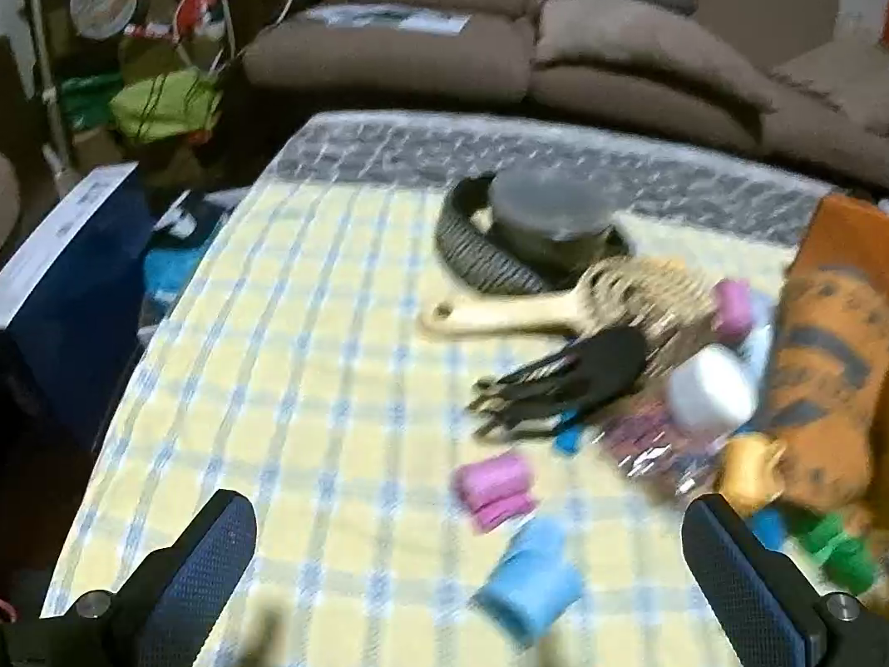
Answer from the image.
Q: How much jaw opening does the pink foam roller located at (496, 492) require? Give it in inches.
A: 1.4 inches.
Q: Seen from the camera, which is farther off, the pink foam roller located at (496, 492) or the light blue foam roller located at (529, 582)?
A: The pink foam roller.
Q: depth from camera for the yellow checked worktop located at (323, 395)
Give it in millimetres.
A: 260 millimetres.
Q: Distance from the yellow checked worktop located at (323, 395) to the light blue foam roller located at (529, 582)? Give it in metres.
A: 0.143 metres.
